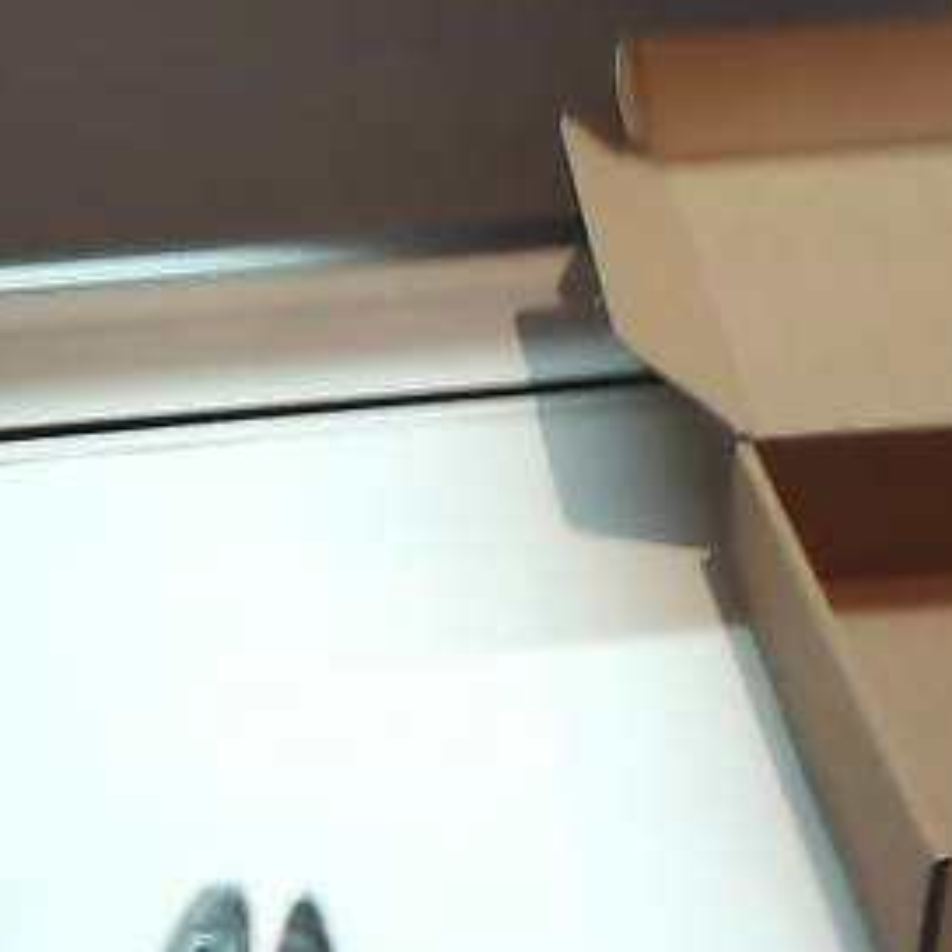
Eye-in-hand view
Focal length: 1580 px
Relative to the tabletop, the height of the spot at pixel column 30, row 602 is zero centimetres.
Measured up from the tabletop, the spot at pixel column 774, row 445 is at six centimetres.
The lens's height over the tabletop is thirty-six centimetres.
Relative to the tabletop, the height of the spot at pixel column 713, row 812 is zero centimetres.
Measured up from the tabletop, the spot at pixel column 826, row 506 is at three centimetres.
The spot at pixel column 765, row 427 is six centimetres above the tabletop.
